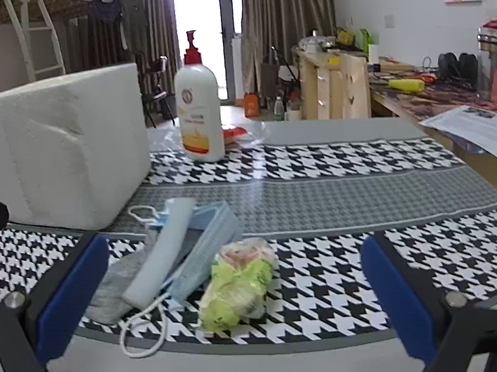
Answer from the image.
If the photo were flipped vertically, which side would the white foam box at pixel <63, 146> be on, left or right?
=> Left.
If a grasp were aimed at the exact centre of this view, on which side of the gripper would the white foam box at pixel <63, 146> be, left or right?
=> Left.
